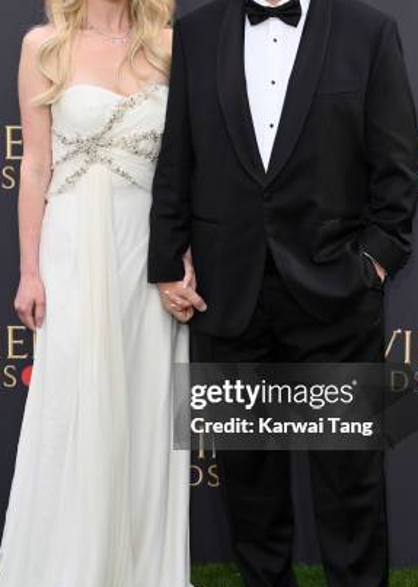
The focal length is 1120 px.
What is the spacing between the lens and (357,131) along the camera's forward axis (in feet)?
9.06

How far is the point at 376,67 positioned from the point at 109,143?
732mm

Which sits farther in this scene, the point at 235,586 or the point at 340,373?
the point at 235,586

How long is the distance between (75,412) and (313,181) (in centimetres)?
90

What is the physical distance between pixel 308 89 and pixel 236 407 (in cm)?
88

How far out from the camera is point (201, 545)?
384 centimetres

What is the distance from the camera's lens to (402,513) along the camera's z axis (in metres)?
3.79

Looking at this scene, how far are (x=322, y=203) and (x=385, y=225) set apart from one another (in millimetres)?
167

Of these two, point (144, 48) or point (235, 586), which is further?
point (235, 586)

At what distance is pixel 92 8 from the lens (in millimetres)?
3064

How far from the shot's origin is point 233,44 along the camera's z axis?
9.28 feet

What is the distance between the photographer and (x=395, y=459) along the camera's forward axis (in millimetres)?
3771

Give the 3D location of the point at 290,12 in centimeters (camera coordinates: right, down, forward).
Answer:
(20, -70, 279)

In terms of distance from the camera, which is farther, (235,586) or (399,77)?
(235,586)

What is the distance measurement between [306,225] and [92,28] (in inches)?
33.3

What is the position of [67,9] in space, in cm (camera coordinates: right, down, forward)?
(-39, -77, 304)

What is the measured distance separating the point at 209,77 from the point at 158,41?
0.31 meters

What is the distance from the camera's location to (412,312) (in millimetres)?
3690

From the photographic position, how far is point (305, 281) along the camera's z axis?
2770 mm

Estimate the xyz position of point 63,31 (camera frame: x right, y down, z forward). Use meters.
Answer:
(-0.39, -0.71, 3.00)

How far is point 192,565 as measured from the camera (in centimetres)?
382
